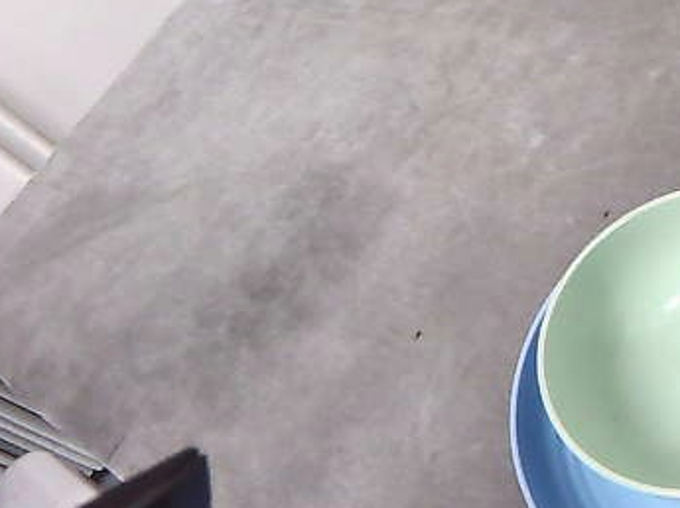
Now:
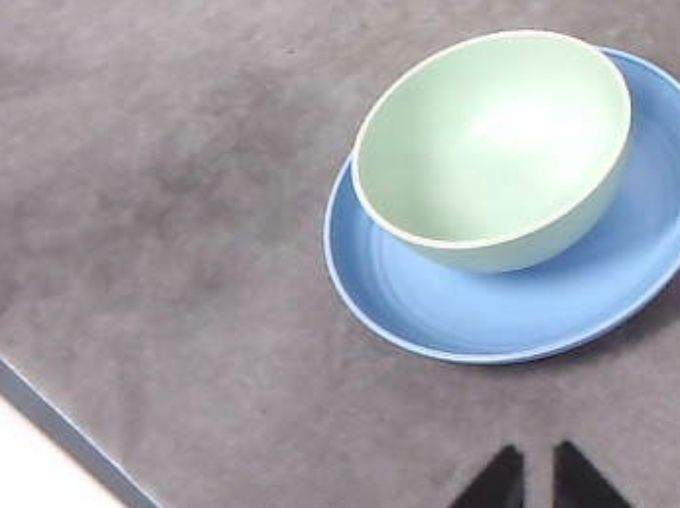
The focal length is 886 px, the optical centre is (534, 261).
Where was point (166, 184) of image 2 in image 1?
[253, 293]
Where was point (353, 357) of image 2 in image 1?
[440, 448]
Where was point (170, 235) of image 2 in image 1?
[261, 344]
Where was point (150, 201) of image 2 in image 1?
[240, 313]
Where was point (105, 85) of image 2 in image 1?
[189, 204]
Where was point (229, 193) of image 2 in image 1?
[309, 295]
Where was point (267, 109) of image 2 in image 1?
[334, 205]
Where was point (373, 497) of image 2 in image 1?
out of view
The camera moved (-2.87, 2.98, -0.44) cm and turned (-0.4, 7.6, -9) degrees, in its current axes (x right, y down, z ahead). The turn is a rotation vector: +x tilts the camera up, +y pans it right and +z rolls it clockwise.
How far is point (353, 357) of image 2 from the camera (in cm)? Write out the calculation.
Match in image 1: (440, 448)
Lens distortion: small
Corrected for the turn = (440, 448) rotated by (0.4, -7.6, 9) degrees = (291, 419)
Disparity in x = 291 - 353 = -62 px
Pixels from centre = 291 - 534 = -243 px
Depth = (focal length × move right - pixels from centre × move ahead) / disparity = (886 × (-2.87) - (-243) × (-0.44)) / (-62) = (-2542.82 - 106.92) / (-62) = -2649.74 / (-62) = 42.7 cm
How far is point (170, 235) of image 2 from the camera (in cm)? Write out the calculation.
Match in image 1: (261, 344)
Lens distortion: small
Corrected for the turn = (261, 344) rotated by (0.4, -7.6, 9) degrees = (117, 286)
Disparity in x = 117 - 170 = -53 px
Pixels from centre = 117 - 534 = -417 px
Depth = (focal length × move right - pixels from centre × move ahead) / disparity = (886 × (-2.87) - (-417) × (-0.44)) / (-53) = (-2542.82 - 183.48) / (-53) = -2726.3 / (-53) = 51.4 cm
